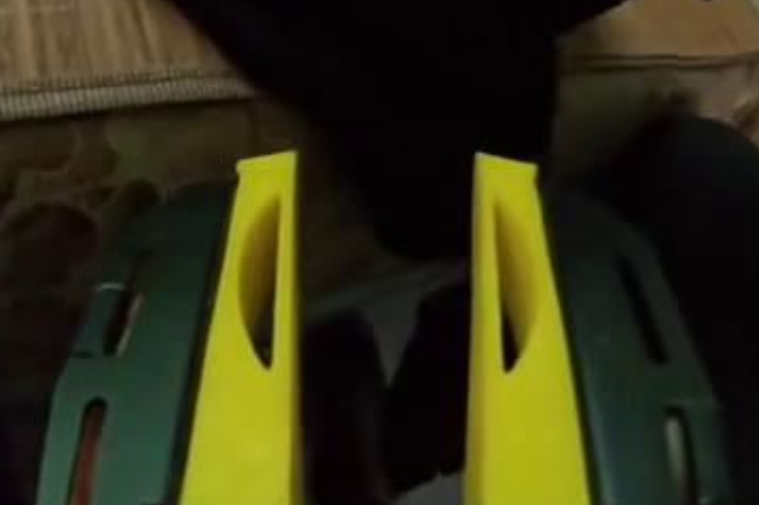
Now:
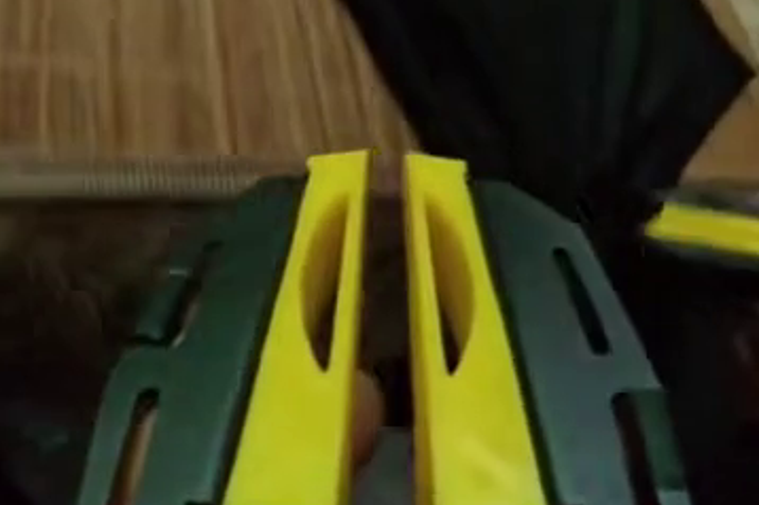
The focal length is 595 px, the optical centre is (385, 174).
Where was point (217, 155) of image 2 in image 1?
[28, 74]
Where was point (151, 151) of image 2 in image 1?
out of view
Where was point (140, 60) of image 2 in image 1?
out of view
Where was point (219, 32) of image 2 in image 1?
out of view
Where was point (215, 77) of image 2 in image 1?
[27, 3]
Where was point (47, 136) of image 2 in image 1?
out of view
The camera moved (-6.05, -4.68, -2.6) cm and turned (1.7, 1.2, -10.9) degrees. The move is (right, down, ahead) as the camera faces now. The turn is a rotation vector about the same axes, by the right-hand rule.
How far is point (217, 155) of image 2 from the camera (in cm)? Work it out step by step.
Match in image 1: (28, 74)
Lens distortion: too large to triangulate
Depth ≈ 21.3 cm
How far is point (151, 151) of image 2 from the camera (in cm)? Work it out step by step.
Match in image 1: out of view, so can't triangulate
Depth ≈ 19.7 cm
